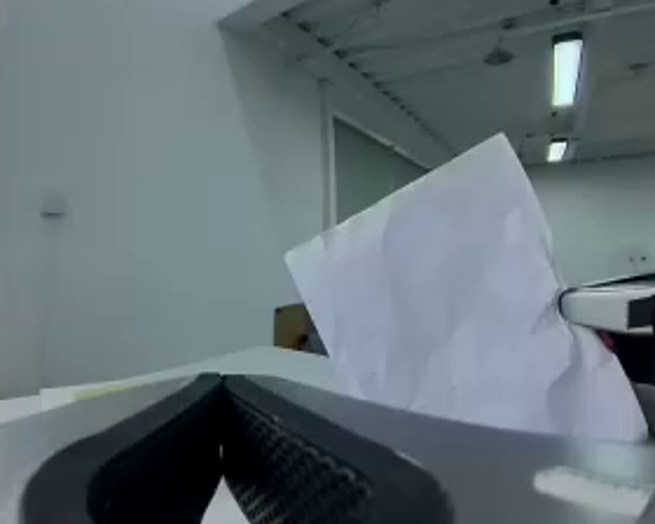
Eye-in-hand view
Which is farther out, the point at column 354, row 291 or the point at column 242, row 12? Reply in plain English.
I'd go with the point at column 242, row 12.

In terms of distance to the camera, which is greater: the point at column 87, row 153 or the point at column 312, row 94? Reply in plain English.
I think the point at column 312, row 94.

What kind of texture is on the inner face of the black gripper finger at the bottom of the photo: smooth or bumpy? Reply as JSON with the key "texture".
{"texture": "bumpy"}

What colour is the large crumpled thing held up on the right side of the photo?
White

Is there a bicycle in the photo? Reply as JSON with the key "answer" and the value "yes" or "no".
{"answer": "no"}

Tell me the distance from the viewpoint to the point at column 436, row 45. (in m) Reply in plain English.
Its depth is about 2.50 m.

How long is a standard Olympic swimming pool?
50 metres

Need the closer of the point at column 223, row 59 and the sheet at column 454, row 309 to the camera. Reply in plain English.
The sheet at column 454, row 309 is nearer the lens.

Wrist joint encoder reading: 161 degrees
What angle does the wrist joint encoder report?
161 degrees

